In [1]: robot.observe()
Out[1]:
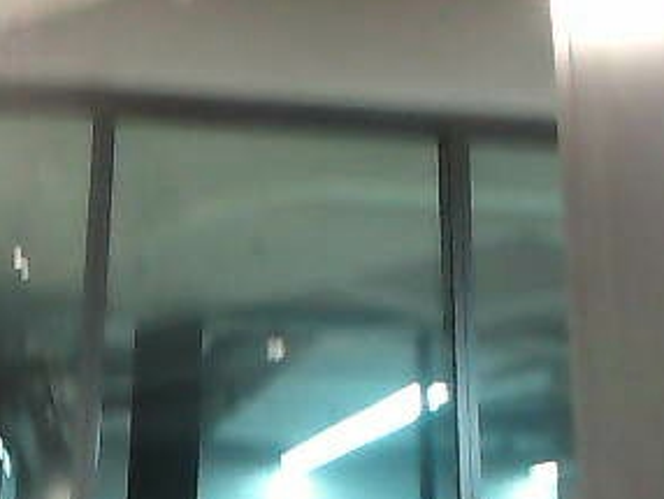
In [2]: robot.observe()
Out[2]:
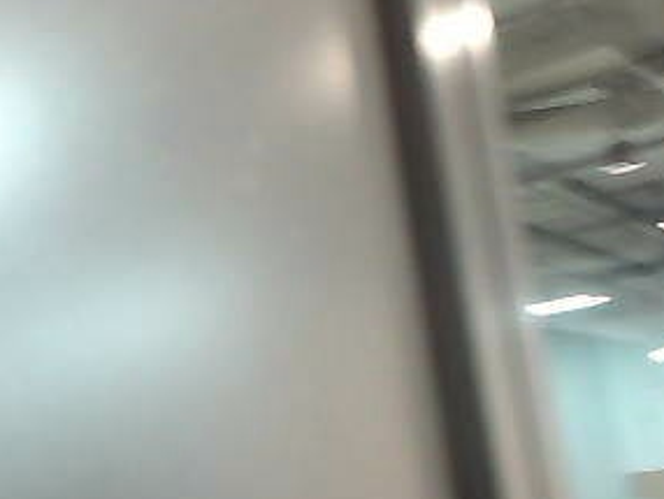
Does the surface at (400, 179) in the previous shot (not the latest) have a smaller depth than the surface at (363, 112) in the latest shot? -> No
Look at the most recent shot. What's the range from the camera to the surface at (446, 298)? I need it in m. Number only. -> 0.3
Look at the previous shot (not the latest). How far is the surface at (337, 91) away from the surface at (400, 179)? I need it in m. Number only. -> 0.4
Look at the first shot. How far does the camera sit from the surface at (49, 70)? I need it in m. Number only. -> 2.5
